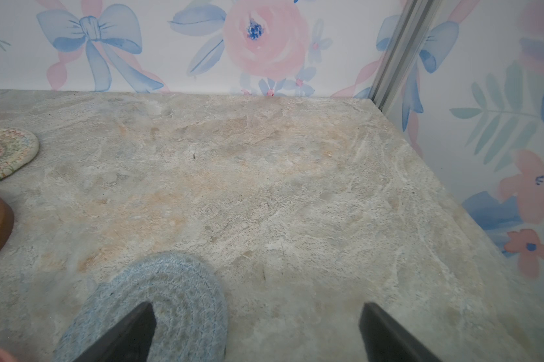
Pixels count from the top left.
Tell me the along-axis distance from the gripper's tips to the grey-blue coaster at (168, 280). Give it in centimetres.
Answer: 6.3
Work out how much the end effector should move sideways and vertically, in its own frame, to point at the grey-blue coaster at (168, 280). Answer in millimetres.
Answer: left 74 / down 50
